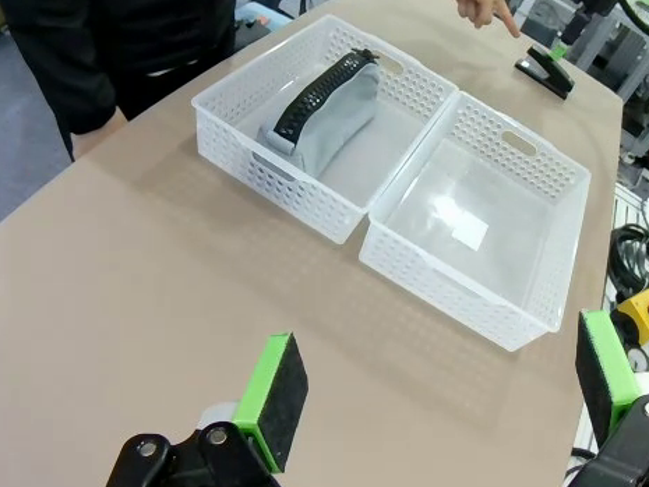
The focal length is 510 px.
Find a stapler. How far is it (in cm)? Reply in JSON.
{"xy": [542, 66], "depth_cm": 93.1}
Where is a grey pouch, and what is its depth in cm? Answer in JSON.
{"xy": [314, 124], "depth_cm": 52.7}
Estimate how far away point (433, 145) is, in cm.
64.9
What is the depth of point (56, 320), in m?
0.361
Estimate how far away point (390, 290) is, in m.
0.510
